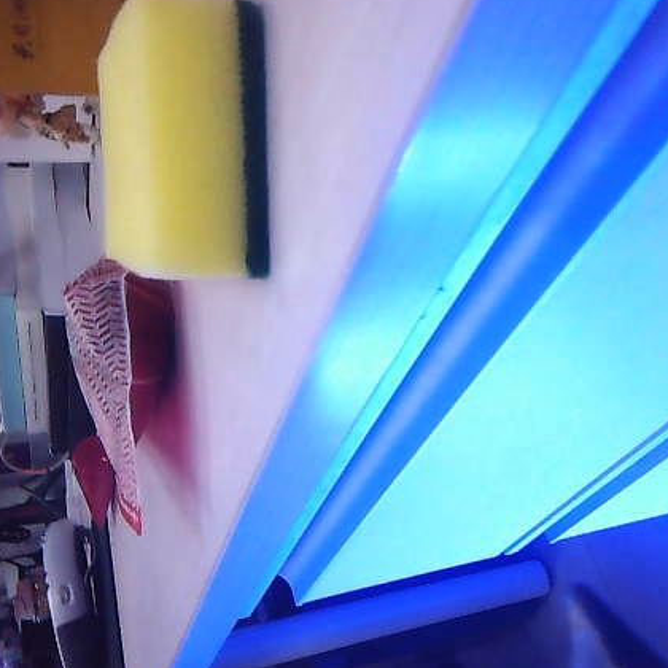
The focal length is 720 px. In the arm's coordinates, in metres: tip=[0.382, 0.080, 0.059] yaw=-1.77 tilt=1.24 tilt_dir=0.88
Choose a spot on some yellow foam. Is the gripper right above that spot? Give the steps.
Yellow foam: at (170, 56)
Spot straight below the gripper: (477, 553)
Gap right in the image ≈ -0.091 m
Gap up in the image ≈ 0.089 m
Image right, in the arm's axes = (cos(yaw), sin(yaw)) = (cos(-1.77), sin(-1.77)) = (-0.198, -0.980)
Image up, in the arm's axes = (-sin(yaw), cos(yaw)) = (0.980, -0.198)
Move = gap right × image right + gap up × image up = -0.091 × (-0.198, -0.980) + 0.089 × (0.980, -0.198) = (0.105, 0.072) m
New position = tip + move = (0.382, 0.080) + (0.105, 0.072) = (0.487, 0.152) m
Distance to move = √(0.105² + 0.072²) = 0.127 m
Lined up (within 0.02 m)? 0.127 ≥ 0.02, so no
